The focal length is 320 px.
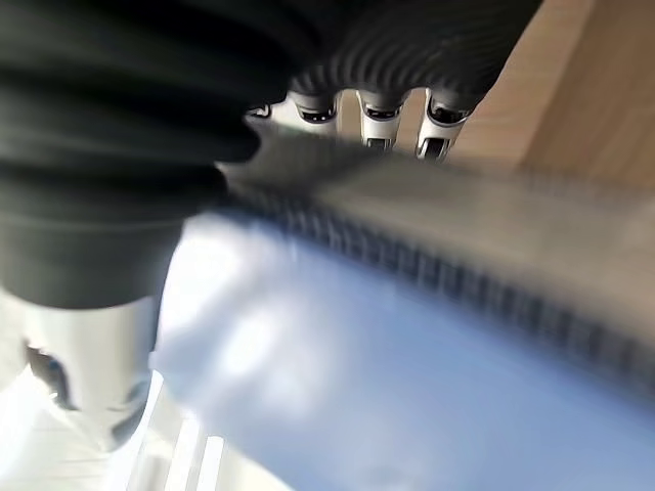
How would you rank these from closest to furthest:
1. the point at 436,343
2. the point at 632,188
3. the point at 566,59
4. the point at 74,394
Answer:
the point at 74,394
the point at 436,343
the point at 632,188
the point at 566,59

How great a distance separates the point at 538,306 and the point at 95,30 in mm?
107

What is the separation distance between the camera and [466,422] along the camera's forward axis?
0.120 metres

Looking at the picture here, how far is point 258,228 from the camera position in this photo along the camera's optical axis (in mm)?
75

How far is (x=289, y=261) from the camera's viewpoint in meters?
0.084

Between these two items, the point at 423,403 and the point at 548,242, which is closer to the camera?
the point at 548,242

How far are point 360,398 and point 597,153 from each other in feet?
1.879

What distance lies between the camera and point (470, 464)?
129 mm

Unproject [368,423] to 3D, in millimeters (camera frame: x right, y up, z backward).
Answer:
(20, -55, -111)

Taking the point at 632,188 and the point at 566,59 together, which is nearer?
the point at 632,188

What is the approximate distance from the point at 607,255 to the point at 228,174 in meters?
0.103

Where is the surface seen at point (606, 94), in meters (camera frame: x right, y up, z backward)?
(0.413, 0.234, -0.443)

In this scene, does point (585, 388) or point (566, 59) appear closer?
point (585, 388)

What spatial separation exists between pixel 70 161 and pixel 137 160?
0.47 inches

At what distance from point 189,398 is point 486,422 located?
0.407 feet

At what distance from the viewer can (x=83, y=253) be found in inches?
3.08

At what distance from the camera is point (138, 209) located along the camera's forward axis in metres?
0.071

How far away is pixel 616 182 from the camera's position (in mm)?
437

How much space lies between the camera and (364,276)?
93mm

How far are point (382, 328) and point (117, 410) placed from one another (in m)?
0.075

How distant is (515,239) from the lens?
0.083 metres

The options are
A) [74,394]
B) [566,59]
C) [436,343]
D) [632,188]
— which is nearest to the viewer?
[74,394]

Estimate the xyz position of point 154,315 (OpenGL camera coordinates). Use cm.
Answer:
(-5.2, -1.8, -10.7)
